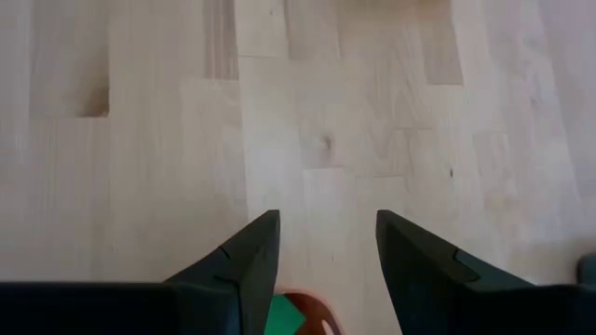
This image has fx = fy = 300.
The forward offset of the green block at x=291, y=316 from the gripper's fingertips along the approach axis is 71 mm.
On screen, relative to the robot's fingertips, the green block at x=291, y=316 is lower.
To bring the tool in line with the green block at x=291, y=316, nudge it left.
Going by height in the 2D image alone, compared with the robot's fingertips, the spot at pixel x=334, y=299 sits lower.
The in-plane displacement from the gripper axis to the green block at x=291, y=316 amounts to 18 mm to the left and 122 mm down.
